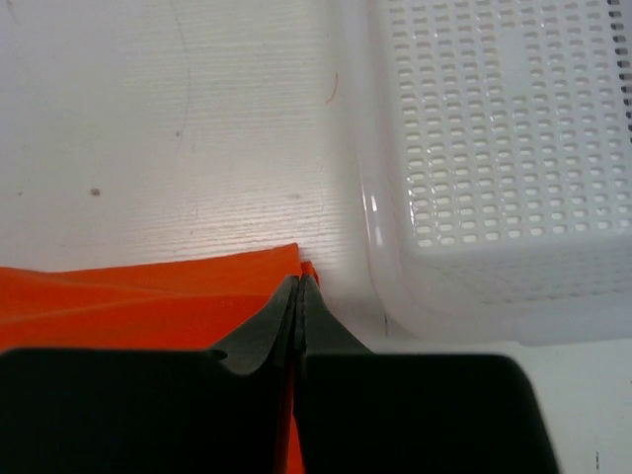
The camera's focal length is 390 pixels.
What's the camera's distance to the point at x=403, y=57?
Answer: 28.0cm.
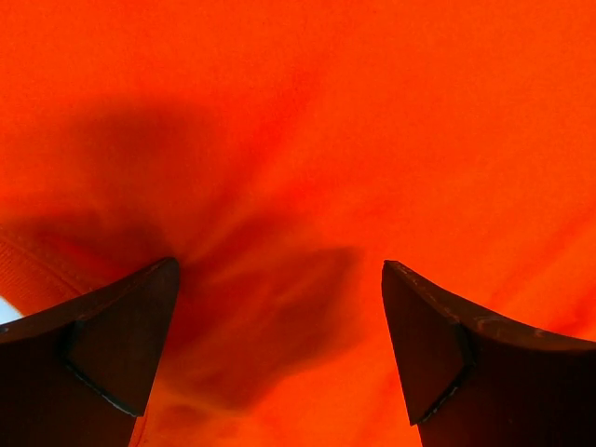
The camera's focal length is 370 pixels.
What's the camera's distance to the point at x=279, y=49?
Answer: 13.3cm.
